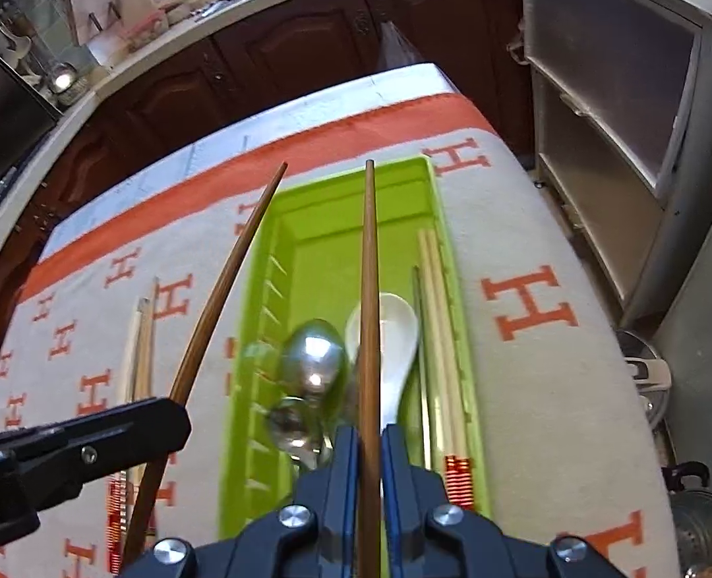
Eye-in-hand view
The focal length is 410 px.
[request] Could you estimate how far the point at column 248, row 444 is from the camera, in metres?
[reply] ~0.186 metres
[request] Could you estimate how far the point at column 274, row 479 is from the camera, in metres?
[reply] ~0.195 metres
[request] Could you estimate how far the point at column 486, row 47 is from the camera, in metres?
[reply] ~0.863 metres
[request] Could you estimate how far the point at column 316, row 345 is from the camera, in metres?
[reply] ~0.232 metres
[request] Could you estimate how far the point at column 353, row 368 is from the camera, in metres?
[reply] ~0.219 metres
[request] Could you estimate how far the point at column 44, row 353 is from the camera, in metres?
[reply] ~0.360 metres
